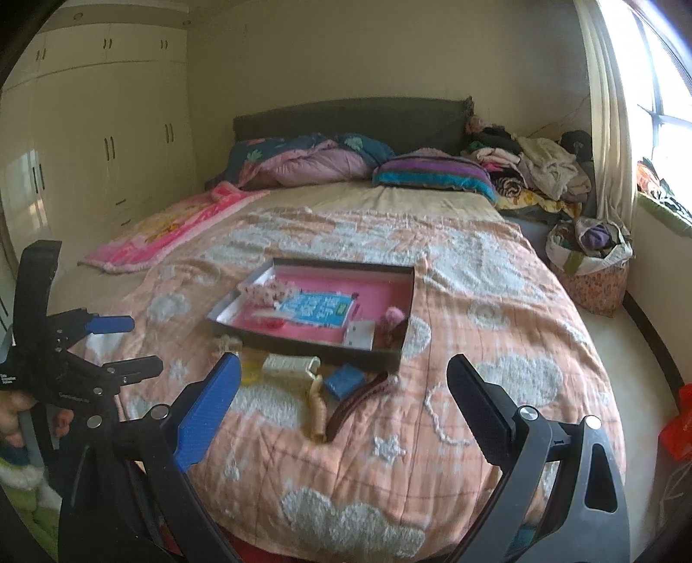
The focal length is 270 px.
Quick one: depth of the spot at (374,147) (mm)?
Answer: ~1362 mm
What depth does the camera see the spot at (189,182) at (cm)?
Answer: ~249.0 cm
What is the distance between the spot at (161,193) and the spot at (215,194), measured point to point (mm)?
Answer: ~1487 mm
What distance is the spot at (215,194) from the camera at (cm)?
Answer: ~131.9 cm
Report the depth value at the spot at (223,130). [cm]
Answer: ~227.4 cm
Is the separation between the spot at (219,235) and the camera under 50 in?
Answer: yes
